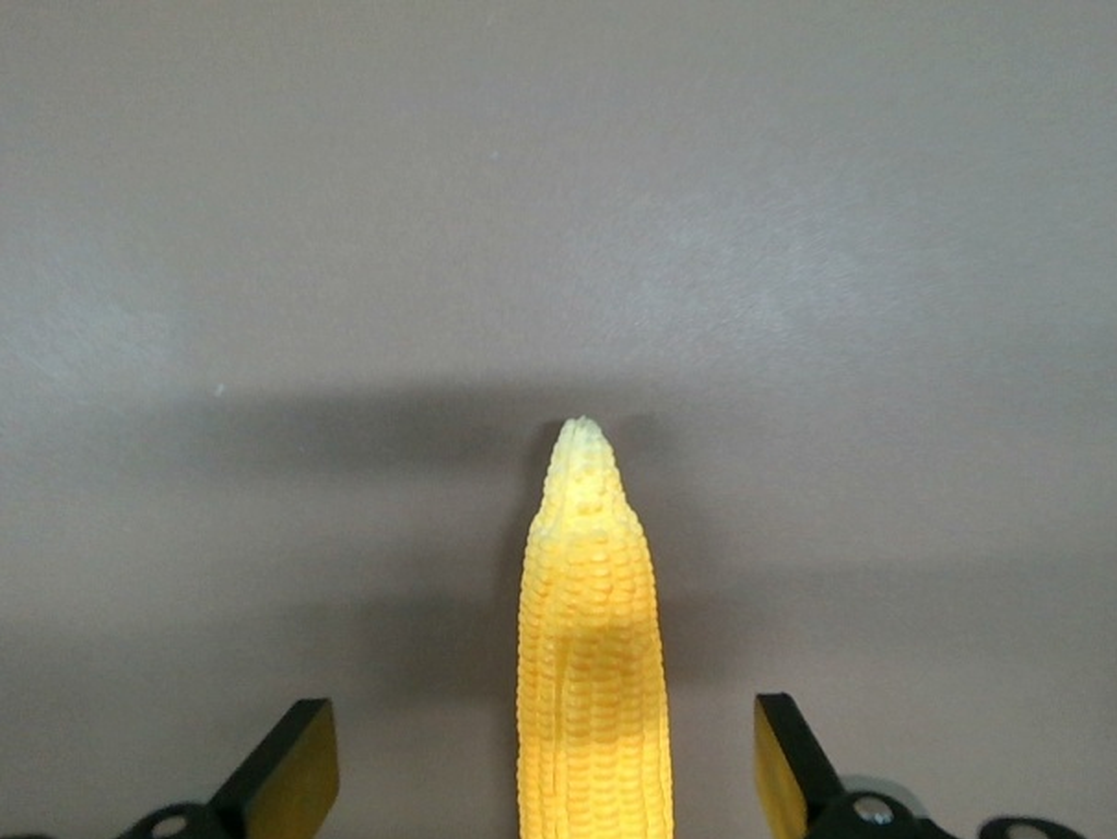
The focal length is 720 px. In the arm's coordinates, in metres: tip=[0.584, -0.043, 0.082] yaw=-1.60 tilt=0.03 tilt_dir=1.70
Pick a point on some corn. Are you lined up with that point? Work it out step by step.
Corn: pixel (592, 692)
Spot straight below the gripper: (559, 639)
Error right in the picture ~ 0.008 m
Error up in the picture ~ -0.016 m
Picture right, in the arm's axes = (cos(yaw), sin(yaw)) = (cos(-1.60), sin(-1.60)) = (-0.029, -1.000)
Picture up, in the arm's axes = (-sin(yaw), cos(yaw)) = (1.000, -0.029)
Move = error right * picture right + error up * picture up = 0.008 * (-0.029, -1.000) + (-0.016) * (1.000, -0.029) = (-0.016, -0.008) m
Target = tip + move = (0.584, -0.043) + (-0.016, -0.008) = (0.568, -0.051) m
Length of the move = sqrt((-0.016)**2 + (-0.008)**2) = 0.018 m
Lined up (within 0.02 m)? 0.018 < 0.02, so yes
